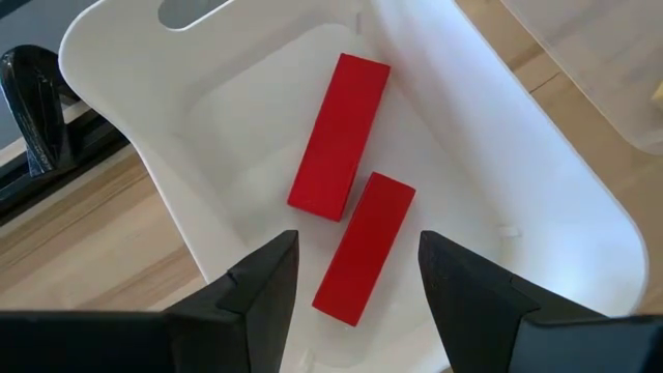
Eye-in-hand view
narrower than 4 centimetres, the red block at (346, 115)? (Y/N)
Y
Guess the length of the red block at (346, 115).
3.6 inches
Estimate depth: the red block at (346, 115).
7.3 inches
